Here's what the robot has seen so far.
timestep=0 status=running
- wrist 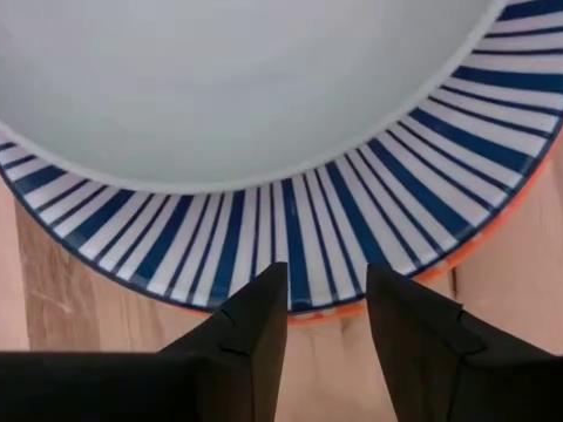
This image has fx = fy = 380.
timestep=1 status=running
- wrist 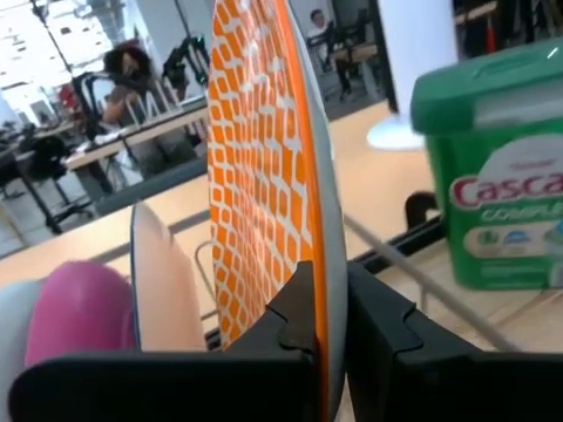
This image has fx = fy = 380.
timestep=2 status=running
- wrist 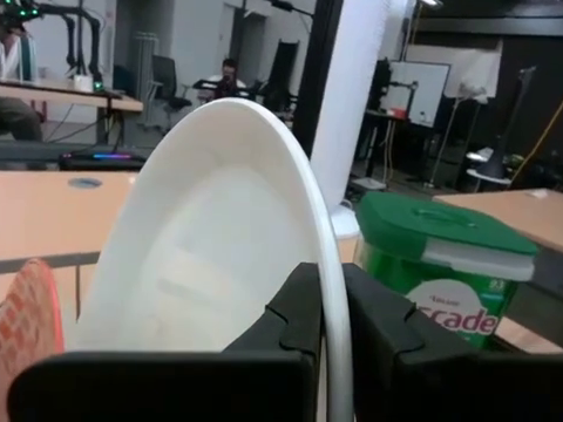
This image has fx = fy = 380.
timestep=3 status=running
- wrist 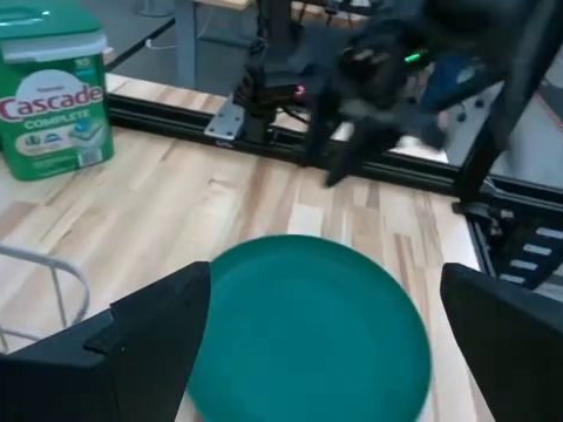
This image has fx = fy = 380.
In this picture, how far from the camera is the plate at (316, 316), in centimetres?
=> 41.7 centimetres
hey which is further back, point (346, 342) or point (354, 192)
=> Point (354, 192)
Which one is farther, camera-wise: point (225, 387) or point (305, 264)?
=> Point (305, 264)
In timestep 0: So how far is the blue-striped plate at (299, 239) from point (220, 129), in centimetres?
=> 4.7 centimetres
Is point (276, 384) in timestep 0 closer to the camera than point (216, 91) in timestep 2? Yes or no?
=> Yes
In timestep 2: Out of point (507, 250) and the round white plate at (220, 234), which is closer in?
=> The round white plate at (220, 234)
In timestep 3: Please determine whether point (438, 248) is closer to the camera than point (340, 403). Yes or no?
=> No
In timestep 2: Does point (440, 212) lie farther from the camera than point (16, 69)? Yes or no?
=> No
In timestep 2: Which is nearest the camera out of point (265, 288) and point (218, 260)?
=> Point (265, 288)
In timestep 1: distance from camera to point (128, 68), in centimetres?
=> 251.4 centimetres
